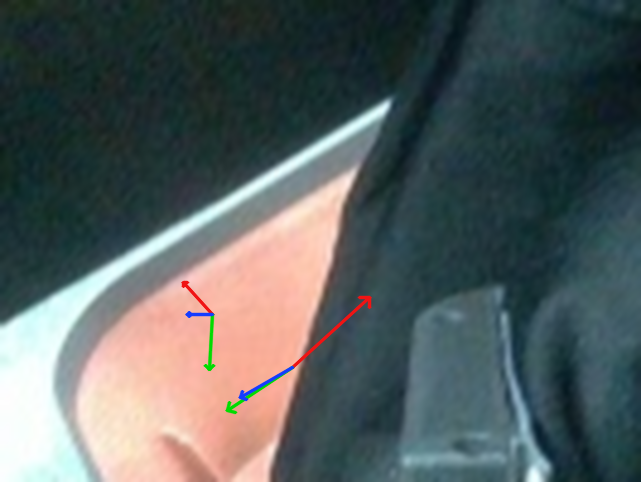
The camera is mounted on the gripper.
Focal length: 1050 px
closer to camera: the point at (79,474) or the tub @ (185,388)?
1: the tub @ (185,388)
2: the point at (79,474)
2: the point at (79,474)
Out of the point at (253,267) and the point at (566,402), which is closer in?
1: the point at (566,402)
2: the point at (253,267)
1: the point at (566,402)
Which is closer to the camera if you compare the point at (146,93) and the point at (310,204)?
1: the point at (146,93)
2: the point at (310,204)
2: the point at (310,204)
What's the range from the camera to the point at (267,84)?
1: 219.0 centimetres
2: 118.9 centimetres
2: 118.9 centimetres
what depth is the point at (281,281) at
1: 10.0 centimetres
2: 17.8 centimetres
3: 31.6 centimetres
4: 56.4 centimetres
3: 31.6 centimetres
